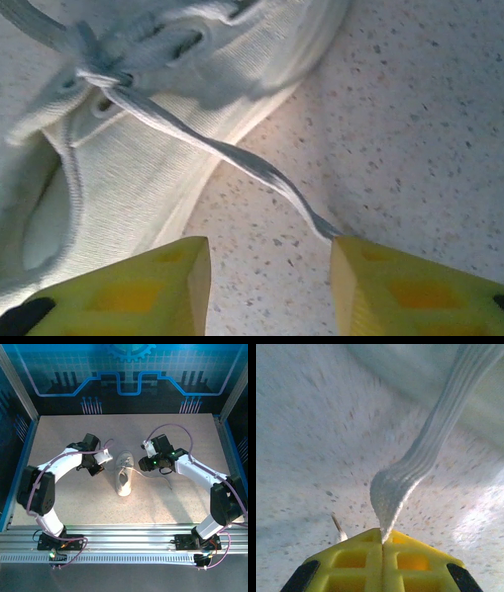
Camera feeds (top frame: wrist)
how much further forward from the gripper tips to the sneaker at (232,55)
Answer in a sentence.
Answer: For the fingertips to be even with the sneaker at (232,55), the arm must advance 94 mm.
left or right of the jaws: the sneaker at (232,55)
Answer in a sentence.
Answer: With the gripper as reference, the sneaker at (232,55) sits to the left.
